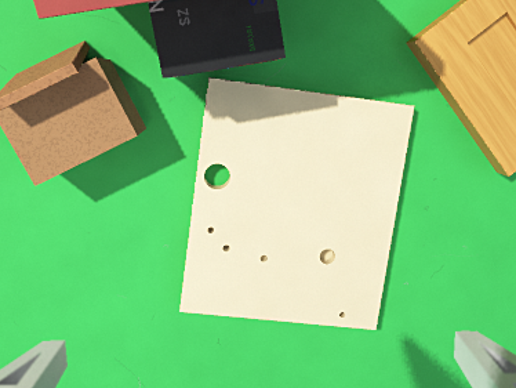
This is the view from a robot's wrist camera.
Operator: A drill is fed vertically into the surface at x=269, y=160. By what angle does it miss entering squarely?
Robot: 0 degrees
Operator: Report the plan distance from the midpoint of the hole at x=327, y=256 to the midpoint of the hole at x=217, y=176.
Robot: 10.6 centimeters
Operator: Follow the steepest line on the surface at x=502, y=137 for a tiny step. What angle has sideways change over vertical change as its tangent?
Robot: 90 degrees
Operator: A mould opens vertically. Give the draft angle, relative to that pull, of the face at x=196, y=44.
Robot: 90 degrees
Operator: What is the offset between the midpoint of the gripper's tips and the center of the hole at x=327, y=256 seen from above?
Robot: 10.5 centimeters
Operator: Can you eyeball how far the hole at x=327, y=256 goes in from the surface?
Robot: 0.9 centimeters
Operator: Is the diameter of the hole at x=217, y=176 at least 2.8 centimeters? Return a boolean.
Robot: False
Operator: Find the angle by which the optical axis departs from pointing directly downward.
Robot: 13 degrees
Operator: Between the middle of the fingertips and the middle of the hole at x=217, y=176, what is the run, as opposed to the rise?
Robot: 1.4 centimeters
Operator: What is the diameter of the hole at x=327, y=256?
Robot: 1.2 centimeters
